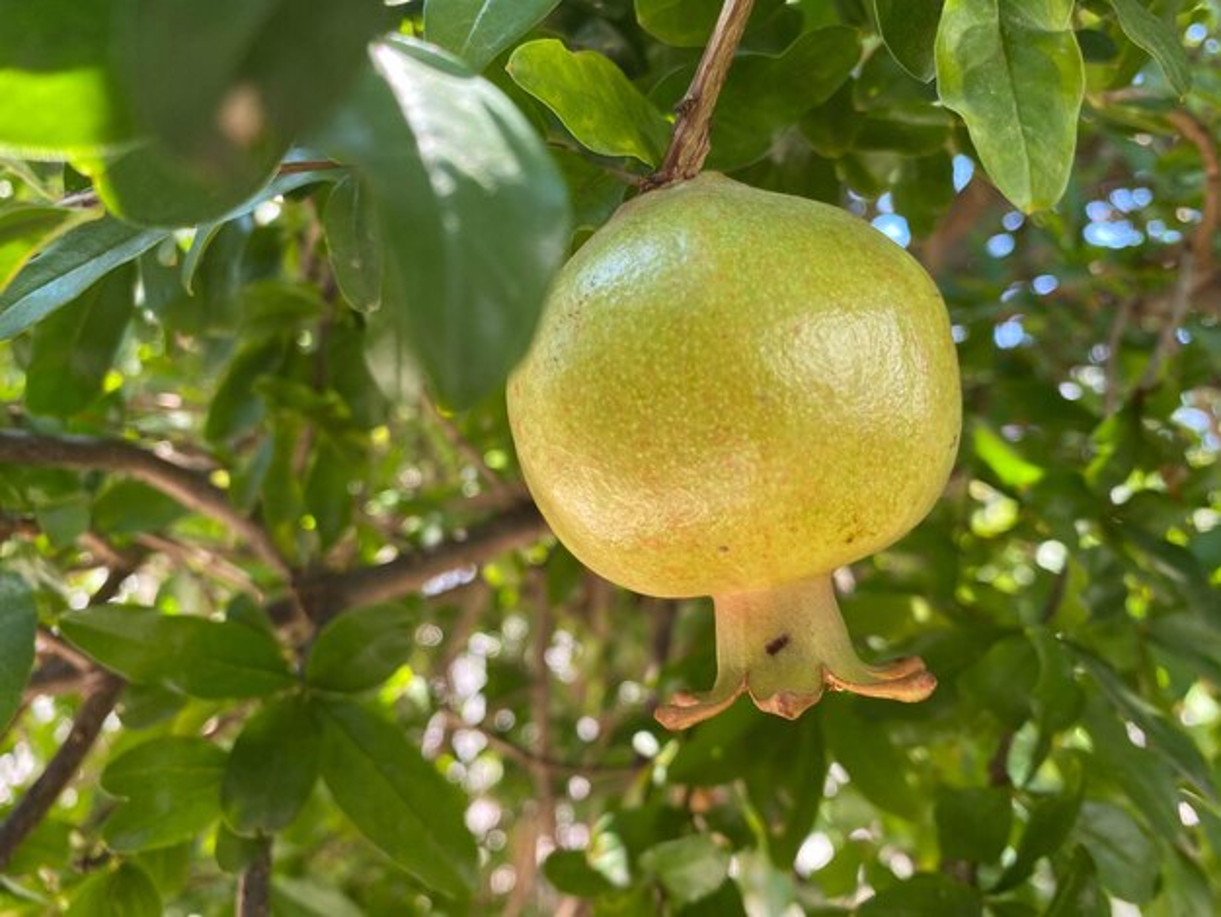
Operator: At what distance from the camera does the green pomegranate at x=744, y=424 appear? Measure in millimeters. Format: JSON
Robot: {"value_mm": 303}
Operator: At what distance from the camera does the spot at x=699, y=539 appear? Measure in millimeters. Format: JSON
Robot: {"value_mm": 311}
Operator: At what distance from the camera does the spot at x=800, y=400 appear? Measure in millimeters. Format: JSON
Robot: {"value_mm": 305}
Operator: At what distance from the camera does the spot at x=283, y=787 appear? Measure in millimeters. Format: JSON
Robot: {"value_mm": 429}
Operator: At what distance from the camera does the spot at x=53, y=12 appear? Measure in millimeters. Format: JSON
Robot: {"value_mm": 255}
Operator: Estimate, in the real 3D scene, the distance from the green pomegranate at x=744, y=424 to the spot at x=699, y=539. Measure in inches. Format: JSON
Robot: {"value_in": 0.9}
